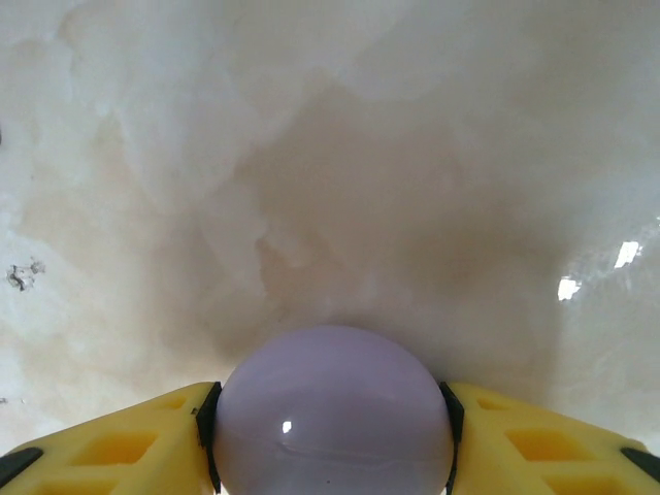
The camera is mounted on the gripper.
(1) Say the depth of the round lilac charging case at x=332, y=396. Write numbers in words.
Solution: Seven centimetres
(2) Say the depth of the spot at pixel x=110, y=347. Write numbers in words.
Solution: Eleven centimetres
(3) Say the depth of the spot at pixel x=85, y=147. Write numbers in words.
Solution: Ten centimetres
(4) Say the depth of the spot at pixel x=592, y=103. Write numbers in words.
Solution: Seven centimetres
